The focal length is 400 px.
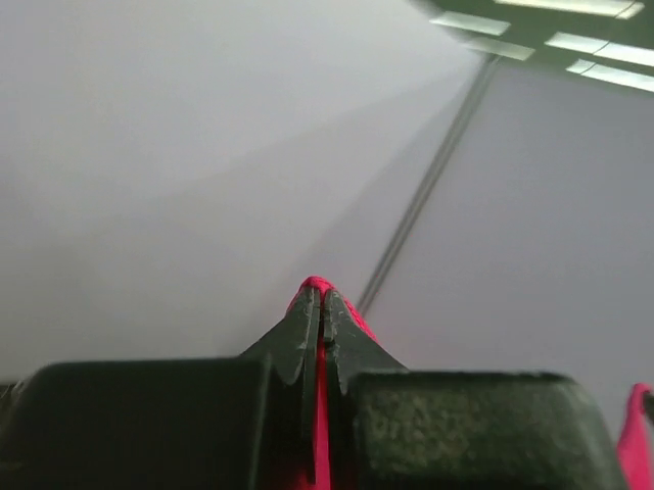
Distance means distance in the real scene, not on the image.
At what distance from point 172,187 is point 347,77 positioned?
1.309 feet

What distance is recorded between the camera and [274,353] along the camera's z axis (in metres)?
0.087

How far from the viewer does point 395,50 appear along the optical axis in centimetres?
81.1

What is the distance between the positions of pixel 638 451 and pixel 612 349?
15.30 inches

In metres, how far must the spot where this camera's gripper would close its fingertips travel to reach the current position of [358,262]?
0.970

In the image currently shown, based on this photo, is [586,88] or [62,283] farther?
[586,88]

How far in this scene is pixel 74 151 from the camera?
595 mm

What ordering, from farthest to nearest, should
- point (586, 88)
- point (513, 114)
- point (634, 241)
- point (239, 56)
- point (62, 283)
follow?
point (513, 114) → point (586, 88) → point (634, 241) → point (62, 283) → point (239, 56)

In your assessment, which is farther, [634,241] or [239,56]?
[634,241]

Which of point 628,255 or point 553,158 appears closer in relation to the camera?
point 628,255

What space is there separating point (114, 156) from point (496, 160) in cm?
82.1

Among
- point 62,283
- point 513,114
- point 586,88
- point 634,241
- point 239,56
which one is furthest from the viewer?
point 513,114

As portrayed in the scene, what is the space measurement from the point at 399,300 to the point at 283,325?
1058mm

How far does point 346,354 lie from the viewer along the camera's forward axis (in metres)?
0.086

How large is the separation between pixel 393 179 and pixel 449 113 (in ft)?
0.697

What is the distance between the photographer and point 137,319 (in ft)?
2.695

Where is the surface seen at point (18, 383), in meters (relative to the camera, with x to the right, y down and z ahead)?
(-0.582, 0.253, 0.741)

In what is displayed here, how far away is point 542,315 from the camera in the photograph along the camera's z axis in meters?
0.853

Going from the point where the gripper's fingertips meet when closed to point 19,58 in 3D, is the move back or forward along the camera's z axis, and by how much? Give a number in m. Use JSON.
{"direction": "forward", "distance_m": 0.358}

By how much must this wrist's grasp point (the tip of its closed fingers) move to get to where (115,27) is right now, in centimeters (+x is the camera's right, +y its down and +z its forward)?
(-29.1, -32.5, 39.3)

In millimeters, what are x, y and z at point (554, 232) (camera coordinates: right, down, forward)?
(487, -36, 853)

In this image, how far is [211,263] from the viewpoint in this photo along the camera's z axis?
33.30 inches

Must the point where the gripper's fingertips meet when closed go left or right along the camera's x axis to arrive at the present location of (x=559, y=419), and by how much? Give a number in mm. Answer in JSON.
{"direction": "right", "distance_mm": 20}

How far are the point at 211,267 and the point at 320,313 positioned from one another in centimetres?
77.6

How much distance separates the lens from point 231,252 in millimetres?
861

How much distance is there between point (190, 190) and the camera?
2.400ft

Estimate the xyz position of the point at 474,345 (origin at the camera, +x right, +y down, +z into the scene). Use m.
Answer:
(0.352, 0.233, 0.956)
